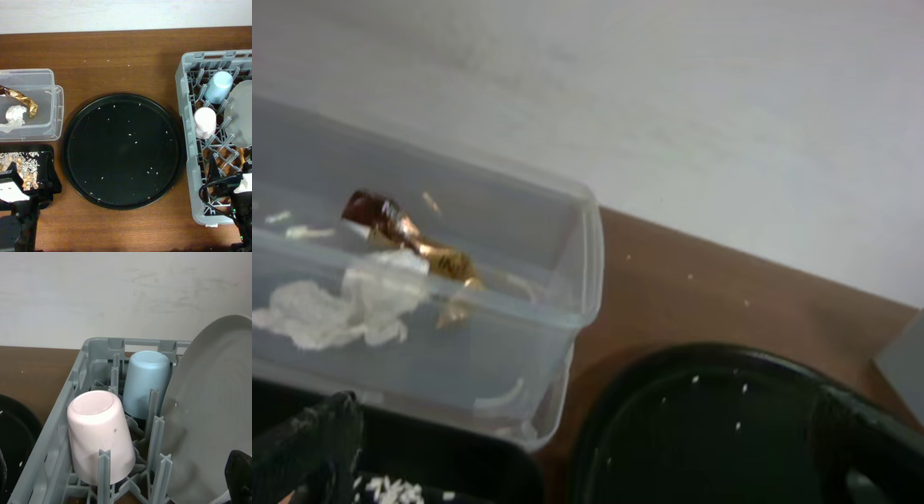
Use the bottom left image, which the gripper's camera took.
Input: How far must you still advance to be level with the pink cup seen at (100, 433)?
Output: 4.2 inches
Input: I need to line up with the pink cup seen at (100, 433). How far sideways?
Output: 0.5 inches to the left
